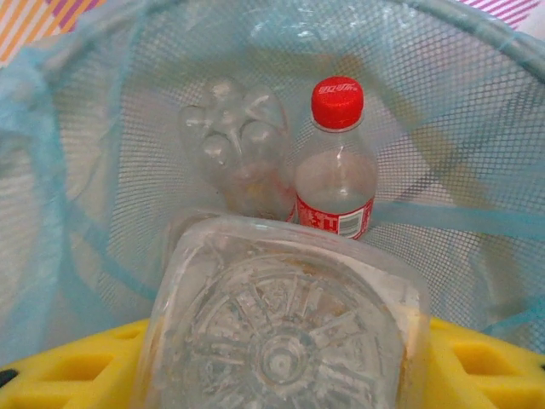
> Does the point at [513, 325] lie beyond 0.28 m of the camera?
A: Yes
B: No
B: No
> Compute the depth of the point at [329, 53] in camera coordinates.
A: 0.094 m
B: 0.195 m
B: 0.195 m
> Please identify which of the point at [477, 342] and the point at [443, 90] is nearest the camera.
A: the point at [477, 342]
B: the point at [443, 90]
A: the point at [477, 342]
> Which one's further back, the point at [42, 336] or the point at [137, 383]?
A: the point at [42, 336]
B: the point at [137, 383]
A: the point at [42, 336]
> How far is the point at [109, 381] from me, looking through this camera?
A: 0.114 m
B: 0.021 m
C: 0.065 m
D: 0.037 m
C: 0.065 m
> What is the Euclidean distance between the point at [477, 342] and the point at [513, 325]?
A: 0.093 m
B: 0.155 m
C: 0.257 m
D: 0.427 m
B: 0.155 m
